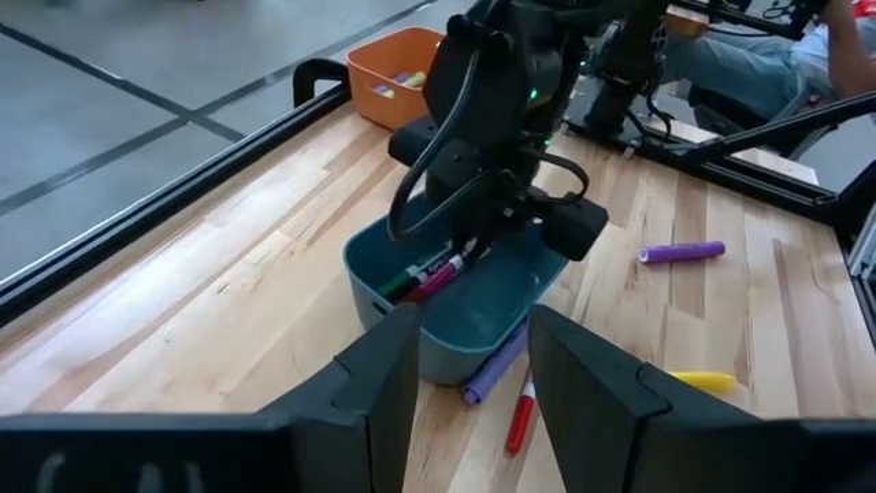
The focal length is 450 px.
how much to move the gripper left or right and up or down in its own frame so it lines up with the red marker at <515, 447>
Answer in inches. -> right by 1.8 in; down by 7.9 in
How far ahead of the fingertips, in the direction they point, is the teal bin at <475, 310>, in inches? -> 11.3 in
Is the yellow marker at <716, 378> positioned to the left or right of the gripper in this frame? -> right
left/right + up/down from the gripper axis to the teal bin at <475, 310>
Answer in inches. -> right by 0.9 in; down by 5.7 in
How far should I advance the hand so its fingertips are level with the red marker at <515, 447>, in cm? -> 16.8 cm
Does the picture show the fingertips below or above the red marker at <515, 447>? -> above
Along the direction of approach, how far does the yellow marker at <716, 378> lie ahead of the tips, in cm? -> 24.8 cm
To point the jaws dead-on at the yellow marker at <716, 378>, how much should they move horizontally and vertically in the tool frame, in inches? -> right by 9.7 in; down by 7.7 in
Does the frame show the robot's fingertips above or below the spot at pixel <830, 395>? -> above
